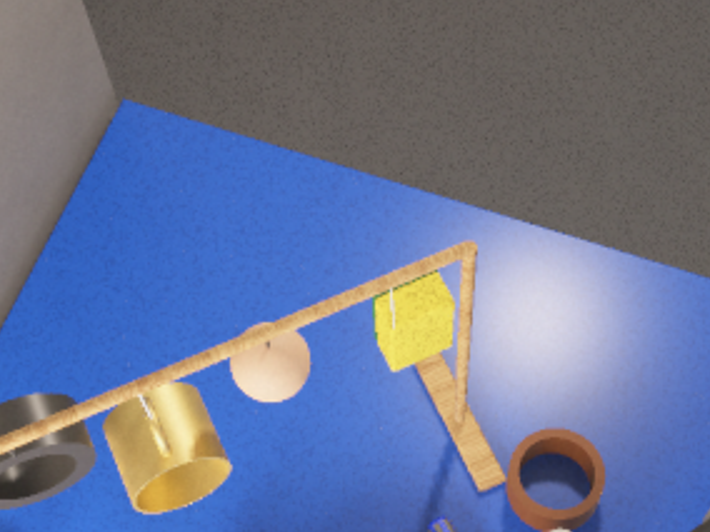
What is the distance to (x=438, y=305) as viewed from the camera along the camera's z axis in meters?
1.22

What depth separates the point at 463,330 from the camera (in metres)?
1.28

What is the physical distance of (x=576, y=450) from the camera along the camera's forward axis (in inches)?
57.13

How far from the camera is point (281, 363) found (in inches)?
44.85

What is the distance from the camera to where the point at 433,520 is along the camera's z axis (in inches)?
56.34

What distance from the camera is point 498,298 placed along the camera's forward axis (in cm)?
156.4

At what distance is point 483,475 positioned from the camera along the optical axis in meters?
1.46

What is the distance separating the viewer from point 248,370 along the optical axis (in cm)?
114.2
